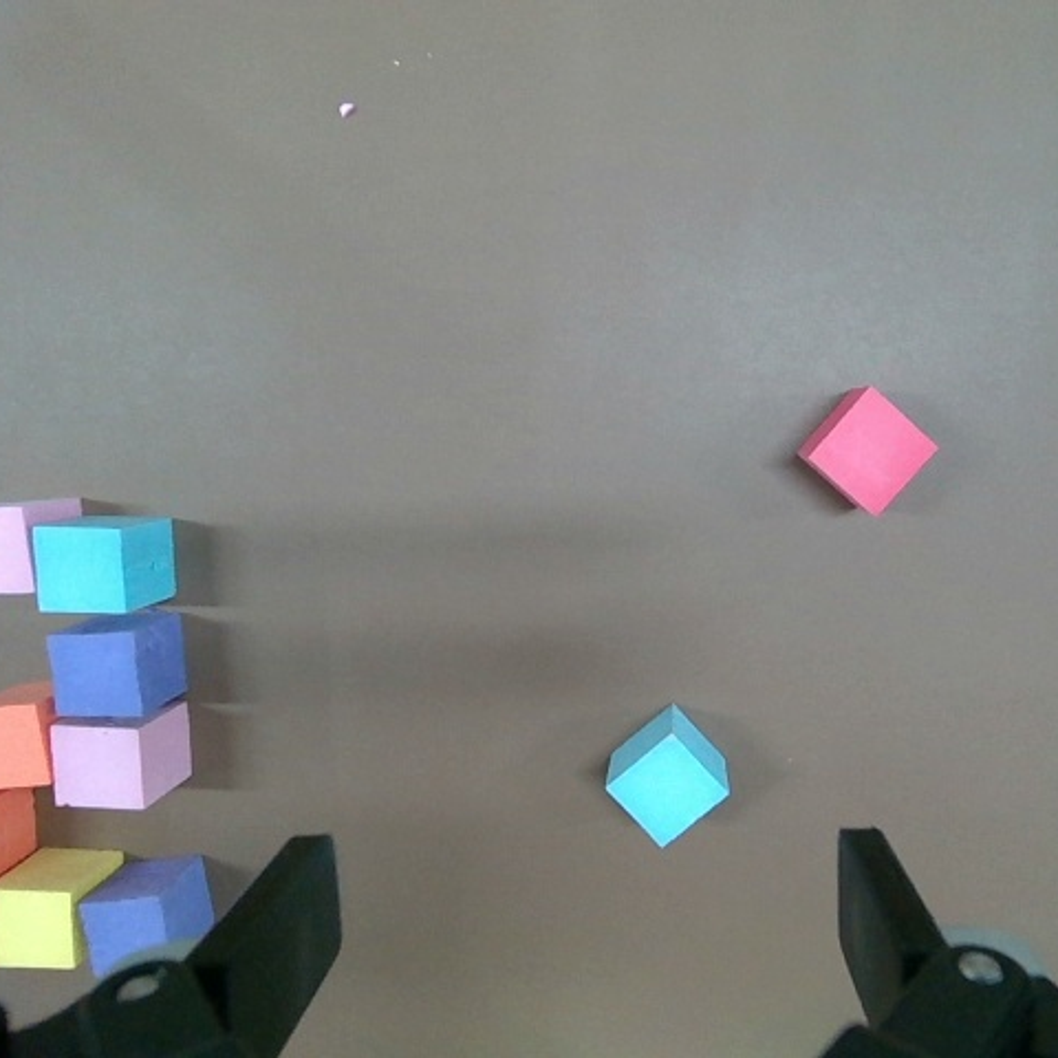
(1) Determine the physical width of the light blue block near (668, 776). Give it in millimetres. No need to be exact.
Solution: 73 mm
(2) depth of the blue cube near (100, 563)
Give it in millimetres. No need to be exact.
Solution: 561 mm
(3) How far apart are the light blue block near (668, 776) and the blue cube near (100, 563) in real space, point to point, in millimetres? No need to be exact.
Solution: 404 mm
